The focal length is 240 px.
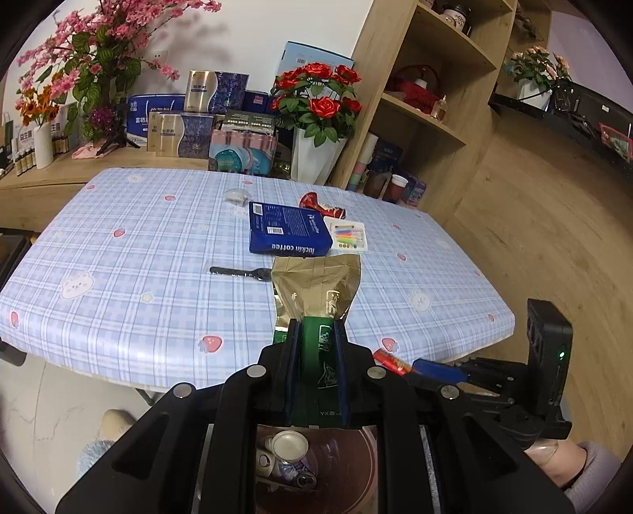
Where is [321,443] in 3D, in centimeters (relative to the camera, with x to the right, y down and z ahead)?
(1.6, 44.6, 48.2)

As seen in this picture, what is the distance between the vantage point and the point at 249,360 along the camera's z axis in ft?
0.877

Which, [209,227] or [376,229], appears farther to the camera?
[376,229]

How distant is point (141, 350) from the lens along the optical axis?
223 mm

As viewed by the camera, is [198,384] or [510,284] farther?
[510,284]

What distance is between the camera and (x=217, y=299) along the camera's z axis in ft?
1.047

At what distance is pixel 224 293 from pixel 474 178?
100.5 centimetres

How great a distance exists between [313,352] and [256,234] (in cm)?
30.9

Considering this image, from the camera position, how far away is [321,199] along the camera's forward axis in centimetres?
68.0

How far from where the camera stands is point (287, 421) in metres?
0.066

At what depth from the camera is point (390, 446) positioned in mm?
46

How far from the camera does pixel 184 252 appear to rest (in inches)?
14.29

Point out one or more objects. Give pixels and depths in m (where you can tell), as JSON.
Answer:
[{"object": "candle pack", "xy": [348, 235], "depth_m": 0.514}, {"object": "crushed red can", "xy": [313, 203], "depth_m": 0.526}, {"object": "dark spoon", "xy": [241, 272], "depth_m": 0.369}, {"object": "pink trash bin", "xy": [368, 475]}, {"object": "checked blue tablecloth", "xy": [138, 277], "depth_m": 0.294}, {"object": "blue coffee box", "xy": [286, 233], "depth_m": 0.418}]

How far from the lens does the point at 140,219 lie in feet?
1.270

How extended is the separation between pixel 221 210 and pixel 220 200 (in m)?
0.042

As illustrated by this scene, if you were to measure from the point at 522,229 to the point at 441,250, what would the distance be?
0.345 m

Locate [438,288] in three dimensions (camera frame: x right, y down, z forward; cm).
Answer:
(28.5, 5.9, 51.0)
